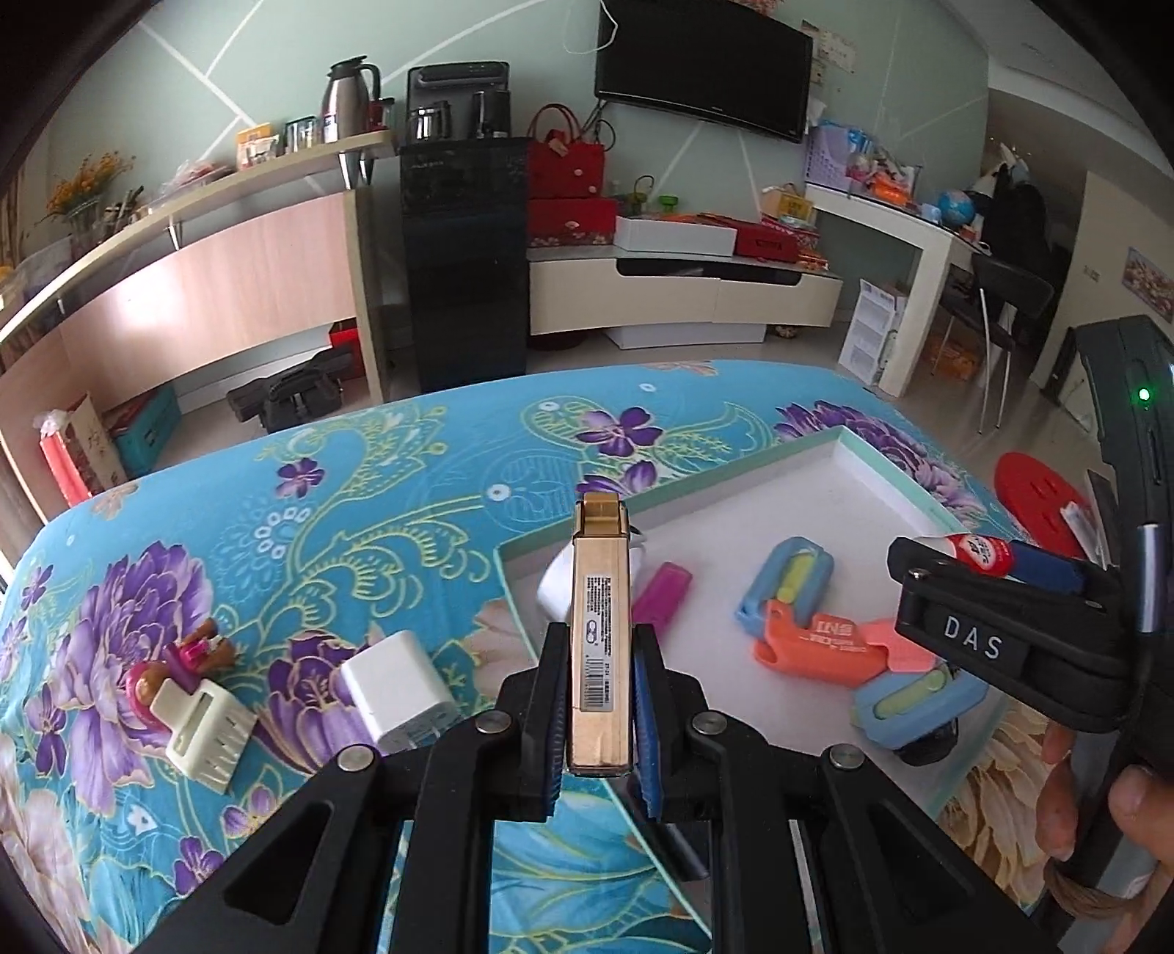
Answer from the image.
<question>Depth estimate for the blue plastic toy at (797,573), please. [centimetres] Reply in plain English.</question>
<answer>The blue plastic toy at (797,573) sits 23.2 cm from the camera.</answer>
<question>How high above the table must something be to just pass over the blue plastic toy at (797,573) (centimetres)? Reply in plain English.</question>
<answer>Measured up from the table, the highest point of the blue plastic toy at (797,573) is at 2.6 cm.</answer>
